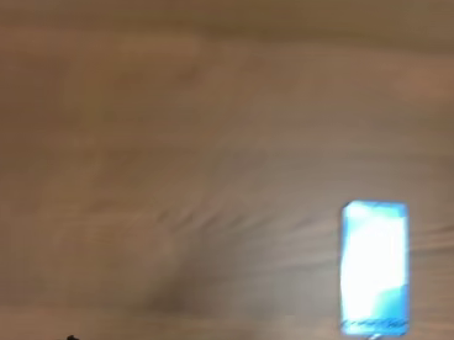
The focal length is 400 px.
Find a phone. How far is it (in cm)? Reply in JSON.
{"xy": [374, 254], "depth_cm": 47.9}
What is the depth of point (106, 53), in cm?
52.5
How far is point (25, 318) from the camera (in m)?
0.451
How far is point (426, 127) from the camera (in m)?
0.526
